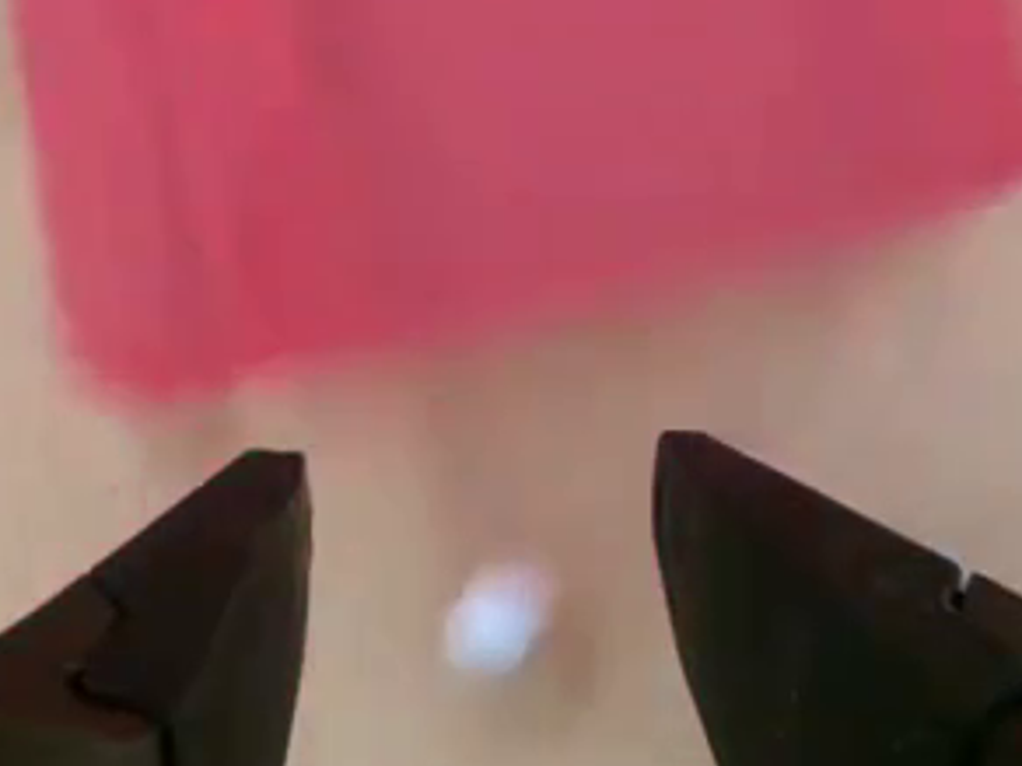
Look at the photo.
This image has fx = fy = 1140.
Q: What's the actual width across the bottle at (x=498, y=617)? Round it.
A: About 2 cm
